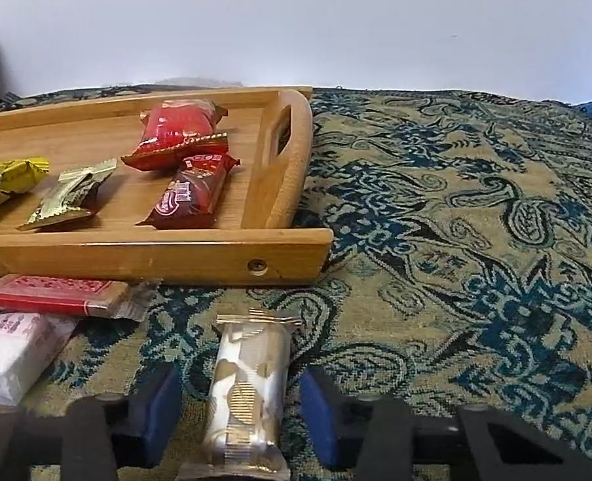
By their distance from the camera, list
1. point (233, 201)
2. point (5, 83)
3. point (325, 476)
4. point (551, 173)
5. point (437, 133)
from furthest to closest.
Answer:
point (5, 83), point (437, 133), point (551, 173), point (233, 201), point (325, 476)

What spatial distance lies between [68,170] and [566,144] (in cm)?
43.4

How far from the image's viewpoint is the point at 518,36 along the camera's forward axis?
571 mm

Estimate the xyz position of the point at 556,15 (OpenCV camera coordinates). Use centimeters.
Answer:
(36.6, -30.6, 55.0)

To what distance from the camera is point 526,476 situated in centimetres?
6.2

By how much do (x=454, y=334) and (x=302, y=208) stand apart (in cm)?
11.9

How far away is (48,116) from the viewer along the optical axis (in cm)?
41.0

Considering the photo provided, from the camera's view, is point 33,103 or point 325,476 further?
point 33,103

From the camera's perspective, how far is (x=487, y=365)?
17.6 cm

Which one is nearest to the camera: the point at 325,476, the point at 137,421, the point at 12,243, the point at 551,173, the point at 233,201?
the point at 137,421

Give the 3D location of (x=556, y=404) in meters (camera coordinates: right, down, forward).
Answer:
(0.101, 0.060, 0.159)

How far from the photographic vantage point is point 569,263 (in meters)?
0.232

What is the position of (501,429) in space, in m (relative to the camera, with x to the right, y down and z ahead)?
(0.039, 0.035, 0.081)

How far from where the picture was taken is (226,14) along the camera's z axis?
590mm

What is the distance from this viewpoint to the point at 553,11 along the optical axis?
0.547m

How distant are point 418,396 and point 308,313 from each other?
5.9 centimetres

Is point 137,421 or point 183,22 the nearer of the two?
point 137,421

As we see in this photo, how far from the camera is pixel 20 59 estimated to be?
24.63 inches

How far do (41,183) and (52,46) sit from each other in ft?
1.460

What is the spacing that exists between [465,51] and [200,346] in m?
0.567

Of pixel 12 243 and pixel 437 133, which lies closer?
pixel 12 243

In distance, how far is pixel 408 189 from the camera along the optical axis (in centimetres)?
29.9

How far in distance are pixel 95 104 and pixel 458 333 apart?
0.367m
